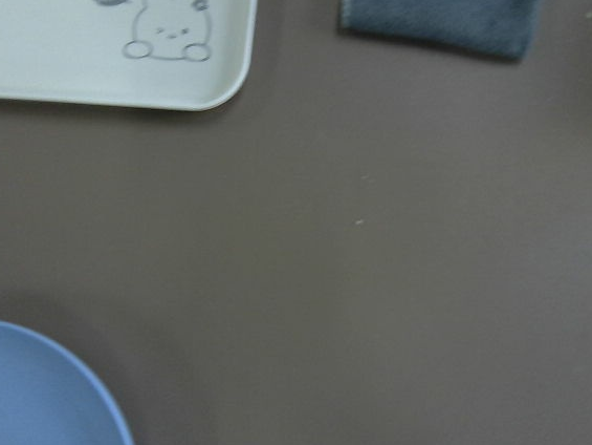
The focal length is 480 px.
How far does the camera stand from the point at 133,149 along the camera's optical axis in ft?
1.081

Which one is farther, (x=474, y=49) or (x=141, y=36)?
(x=141, y=36)

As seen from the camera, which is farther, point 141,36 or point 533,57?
point 141,36

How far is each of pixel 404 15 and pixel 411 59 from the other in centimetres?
2.8

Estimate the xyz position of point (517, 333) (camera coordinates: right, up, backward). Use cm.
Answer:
(13.9, -7.0, -30.1)

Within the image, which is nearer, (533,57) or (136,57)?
(533,57)

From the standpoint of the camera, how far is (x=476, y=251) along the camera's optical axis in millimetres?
306

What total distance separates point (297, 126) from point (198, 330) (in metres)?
0.149

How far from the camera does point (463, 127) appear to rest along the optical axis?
1.016 ft

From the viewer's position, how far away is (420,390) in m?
0.305

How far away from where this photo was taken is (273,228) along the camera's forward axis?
1.047 ft

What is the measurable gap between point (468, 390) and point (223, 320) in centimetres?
16.2

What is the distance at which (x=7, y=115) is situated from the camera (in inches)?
13.38

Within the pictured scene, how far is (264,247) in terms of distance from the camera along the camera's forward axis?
0.319m

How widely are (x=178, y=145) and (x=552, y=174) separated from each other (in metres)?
0.245

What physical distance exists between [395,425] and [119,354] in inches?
7.29

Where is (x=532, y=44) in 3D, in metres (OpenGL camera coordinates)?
(0.154, 0.115, -0.307)

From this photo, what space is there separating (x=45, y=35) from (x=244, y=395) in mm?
280

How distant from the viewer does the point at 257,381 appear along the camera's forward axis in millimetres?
316

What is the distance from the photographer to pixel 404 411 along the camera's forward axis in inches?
12.03

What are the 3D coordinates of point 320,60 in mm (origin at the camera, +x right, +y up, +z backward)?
(16, 108, -321)
